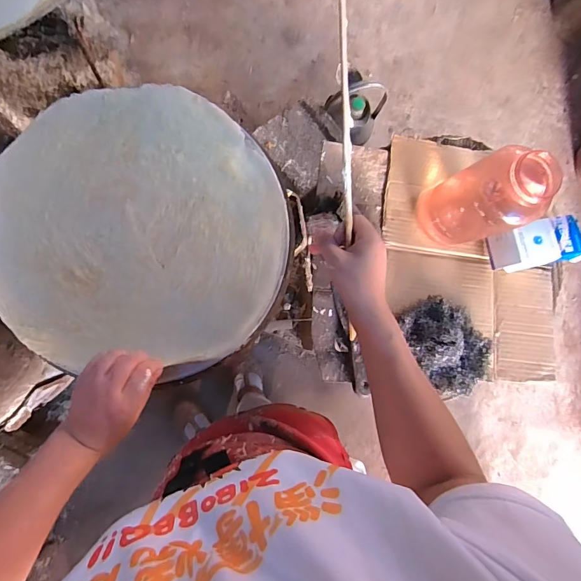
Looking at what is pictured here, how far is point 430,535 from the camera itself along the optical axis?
235 mm

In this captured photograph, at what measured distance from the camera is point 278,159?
1016 mm

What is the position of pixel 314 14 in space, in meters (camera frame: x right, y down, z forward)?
(0.089, -1.047, 1.509)

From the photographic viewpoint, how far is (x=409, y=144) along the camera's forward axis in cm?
67.8

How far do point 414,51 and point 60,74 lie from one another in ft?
4.723

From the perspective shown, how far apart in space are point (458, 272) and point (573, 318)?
129.6 cm

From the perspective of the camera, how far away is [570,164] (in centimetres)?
173.5

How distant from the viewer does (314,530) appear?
0.255 meters

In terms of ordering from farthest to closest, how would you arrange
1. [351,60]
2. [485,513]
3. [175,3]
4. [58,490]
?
[351,60] → [175,3] → [58,490] → [485,513]

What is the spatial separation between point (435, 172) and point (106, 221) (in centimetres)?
53.7

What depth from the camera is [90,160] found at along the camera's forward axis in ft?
1.586

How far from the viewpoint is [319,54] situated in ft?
4.928

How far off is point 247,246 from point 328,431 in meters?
0.358

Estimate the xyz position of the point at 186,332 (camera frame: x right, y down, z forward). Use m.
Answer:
(-0.128, 0.051, 0.475)

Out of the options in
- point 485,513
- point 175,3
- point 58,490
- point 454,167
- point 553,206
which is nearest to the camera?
point 485,513

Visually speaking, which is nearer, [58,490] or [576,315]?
[58,490]

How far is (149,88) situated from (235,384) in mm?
971

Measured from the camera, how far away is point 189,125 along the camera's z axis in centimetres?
50.2

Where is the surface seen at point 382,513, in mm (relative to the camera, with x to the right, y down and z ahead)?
(59, 145, 260)

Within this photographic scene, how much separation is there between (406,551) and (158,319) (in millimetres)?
353

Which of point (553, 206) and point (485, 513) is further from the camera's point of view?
point (553, 206)

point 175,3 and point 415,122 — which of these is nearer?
point 175,3

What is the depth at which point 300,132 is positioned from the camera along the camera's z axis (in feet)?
3.420
